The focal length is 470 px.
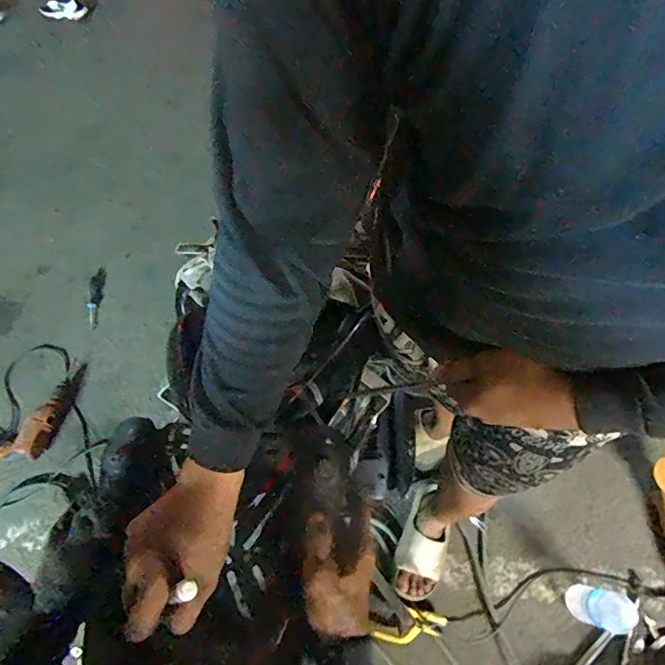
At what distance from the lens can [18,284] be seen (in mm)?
1698

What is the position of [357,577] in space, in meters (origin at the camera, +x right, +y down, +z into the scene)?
(0.023, 0.224, 0.434)

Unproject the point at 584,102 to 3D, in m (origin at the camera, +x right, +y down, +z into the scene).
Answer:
(0.093, -0.085, 0.175)

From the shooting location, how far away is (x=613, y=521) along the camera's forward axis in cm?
125.0

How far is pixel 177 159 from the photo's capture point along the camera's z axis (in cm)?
205.9

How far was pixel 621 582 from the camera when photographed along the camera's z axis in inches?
46.55

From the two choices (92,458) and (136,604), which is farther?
(92,458)

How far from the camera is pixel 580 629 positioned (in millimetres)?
1146

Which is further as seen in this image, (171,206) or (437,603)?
(171,206)

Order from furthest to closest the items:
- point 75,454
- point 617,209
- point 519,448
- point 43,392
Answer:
point 43,392 > point 75,454 > point 519,448 > point 617,209

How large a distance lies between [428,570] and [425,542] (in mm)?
65

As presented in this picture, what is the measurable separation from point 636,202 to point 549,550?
129.5 cm

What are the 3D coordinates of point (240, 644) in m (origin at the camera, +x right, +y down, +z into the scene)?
(-0.085, 0.288, 0.438)

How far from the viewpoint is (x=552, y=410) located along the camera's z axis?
0.367 meters

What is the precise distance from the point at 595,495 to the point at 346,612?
1123 millimetres

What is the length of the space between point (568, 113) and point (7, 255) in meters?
2.038

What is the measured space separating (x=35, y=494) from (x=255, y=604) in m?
1.237

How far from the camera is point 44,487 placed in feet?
4.577

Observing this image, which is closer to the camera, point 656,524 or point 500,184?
point 500,184

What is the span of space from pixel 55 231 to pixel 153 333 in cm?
62.0

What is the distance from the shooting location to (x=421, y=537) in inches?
47.93

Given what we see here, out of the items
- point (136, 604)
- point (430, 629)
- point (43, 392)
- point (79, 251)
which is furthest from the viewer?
point (79, 251)

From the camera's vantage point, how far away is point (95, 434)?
4.849 ft
